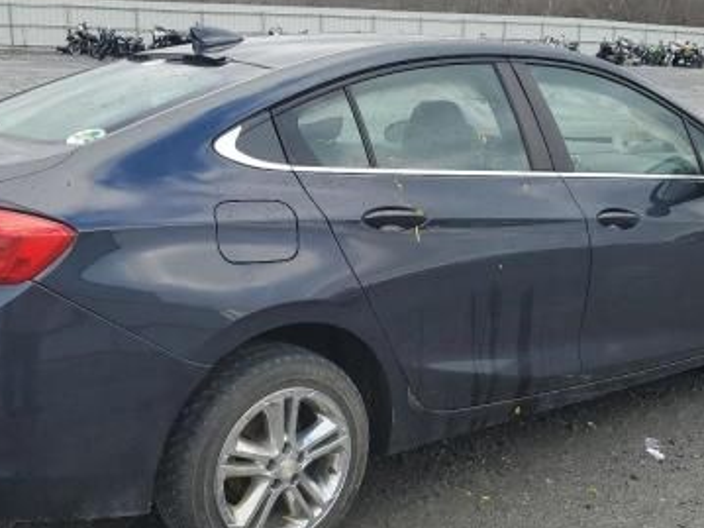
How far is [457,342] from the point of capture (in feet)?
11.9

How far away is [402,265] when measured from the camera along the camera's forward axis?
3.42 meters

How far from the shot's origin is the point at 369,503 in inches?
151

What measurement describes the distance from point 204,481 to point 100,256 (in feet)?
2.48

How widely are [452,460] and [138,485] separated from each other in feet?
5.22

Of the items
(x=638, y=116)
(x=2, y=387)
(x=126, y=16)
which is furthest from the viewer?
(x=126, y=16)

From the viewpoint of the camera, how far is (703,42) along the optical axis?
57.2 meters

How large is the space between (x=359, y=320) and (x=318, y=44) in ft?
3.88

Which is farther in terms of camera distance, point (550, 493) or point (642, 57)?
point (642, 57)

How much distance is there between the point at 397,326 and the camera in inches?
135

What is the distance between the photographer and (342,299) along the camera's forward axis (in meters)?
3.25

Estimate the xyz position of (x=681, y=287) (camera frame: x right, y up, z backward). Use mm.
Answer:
(1392, -100, -4372)

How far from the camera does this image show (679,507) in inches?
150

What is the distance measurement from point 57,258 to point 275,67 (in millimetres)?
1148

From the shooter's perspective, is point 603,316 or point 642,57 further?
point 642,57

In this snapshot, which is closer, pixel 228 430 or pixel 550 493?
pixel 228 430

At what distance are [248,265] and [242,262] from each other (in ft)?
0.07

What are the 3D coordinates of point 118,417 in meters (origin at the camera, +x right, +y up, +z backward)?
(-0.66, -0.43, -2.91)

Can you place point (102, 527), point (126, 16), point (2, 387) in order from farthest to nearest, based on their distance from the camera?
point (126, 16), point (102, 527), point (2, 387)

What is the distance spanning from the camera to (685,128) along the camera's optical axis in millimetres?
4570

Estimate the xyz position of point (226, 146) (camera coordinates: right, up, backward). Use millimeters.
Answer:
(-388, 364, -3206)

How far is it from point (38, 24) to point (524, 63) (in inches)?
1666

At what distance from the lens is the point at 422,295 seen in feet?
11.4
